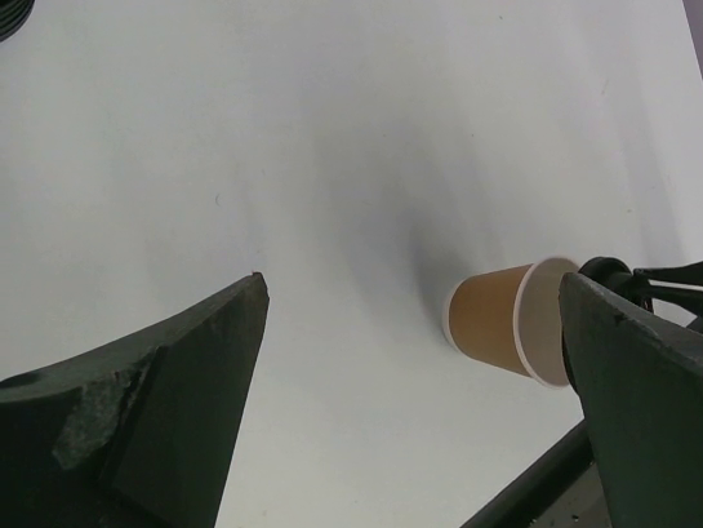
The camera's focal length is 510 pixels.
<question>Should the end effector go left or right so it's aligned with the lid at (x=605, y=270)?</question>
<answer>I'm going with right.</answer>
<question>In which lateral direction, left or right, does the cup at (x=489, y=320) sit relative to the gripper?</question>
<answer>The cup at (x=489, y=320)? right.</answer>
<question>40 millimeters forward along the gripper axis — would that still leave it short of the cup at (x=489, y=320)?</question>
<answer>yes</answer>
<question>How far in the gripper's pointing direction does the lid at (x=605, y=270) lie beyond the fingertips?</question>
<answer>Still 9.3 centimeters.</answer>
